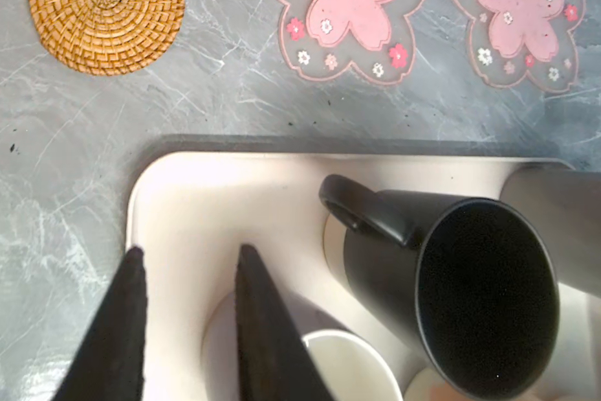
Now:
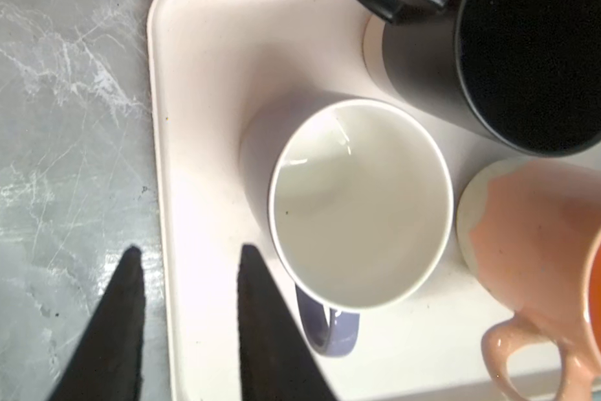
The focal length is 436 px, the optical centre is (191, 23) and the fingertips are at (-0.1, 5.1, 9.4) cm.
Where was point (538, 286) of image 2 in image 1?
out of view
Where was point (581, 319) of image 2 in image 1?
out of view
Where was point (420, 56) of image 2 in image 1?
[379, 274]
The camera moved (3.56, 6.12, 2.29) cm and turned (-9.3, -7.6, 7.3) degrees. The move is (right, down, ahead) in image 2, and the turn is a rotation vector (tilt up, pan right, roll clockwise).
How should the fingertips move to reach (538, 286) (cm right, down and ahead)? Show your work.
Match in image 1: out of view, so can't triangulate
Estimated depth ≈ 21.6 cm
Right of the camera ≈ 17.3 cm
Down from the camera ≈ 12.2 cm
Offset = (right, down, depth) − fingertips = (17.3, 12.2, 21.6) − (-0.1, 5.1, 9.4) = (17.4, 7.1, 12.2) cm
Would closing now pinch that exact spot? no
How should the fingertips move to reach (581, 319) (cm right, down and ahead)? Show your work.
Match in image 1: out of view, so can't triangulate
Estimated depth ≈ 19.5 cm
Right of the camera ≈ 17.5 cm
Down from the camera ≈ 12.4 cm
Offset = (right, down, depth) − fingertips = (17.5, 12.4, 19.5) − (-0.1, 5.1, 9.4) = (17.6, 7.3, 10.1) cm
Would closing now pinch that exact spot? no
